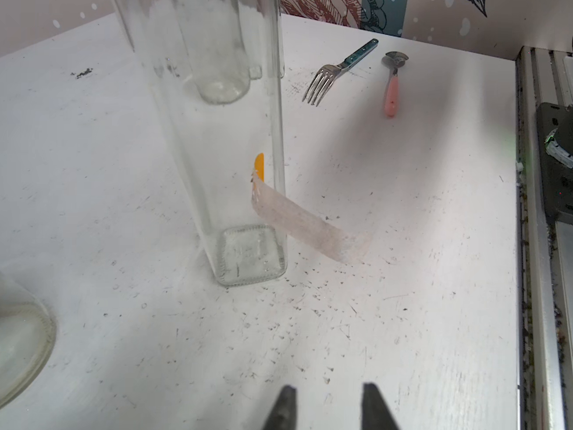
**Which of the two, point (121,87) or point (142,356), is further from the camera? Return JSON.**
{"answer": "point (121,87)"}

**From this vantage point, how far off is point (527,33)? Use millimeters. Return JSON.**
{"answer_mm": 471}

**Straight-line distance, point (72,352) to point (403,299)? Use millimeters. Return JSON.**
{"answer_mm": 225}

